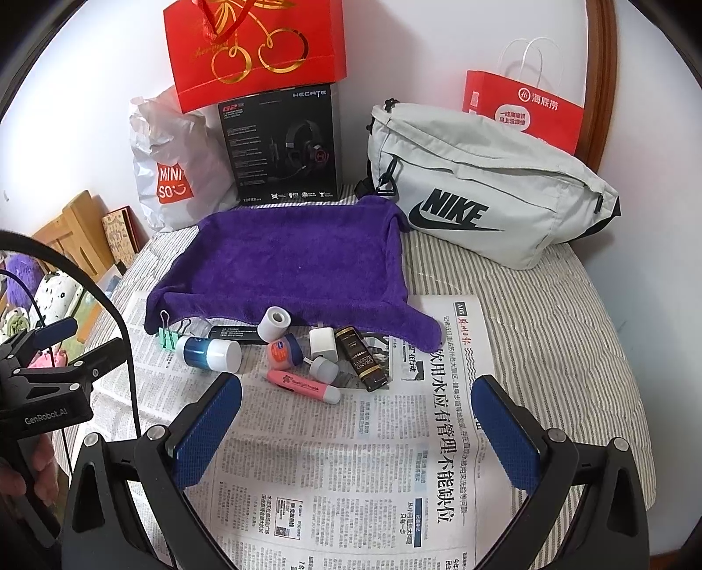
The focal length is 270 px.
> Distance of the spot at (x=497, y=122) from the lens, in meters?
About 0.306 m
> Give the depth of the spot at (x=499, y=221) relative to the camera. Use meters.
About 0.321 m
> Is the spot at (x=194, y=409) farther from the camera than the spot at (x=207, y=150), or is it the other way around?
The spot at (x=207, y=150)
> Let me know the depth of the spot at (x=197, y=300). Use meters.
About 0.298 m
> Camera distance of the spot at (x=451, y=238), in meters?
About 0.389 m
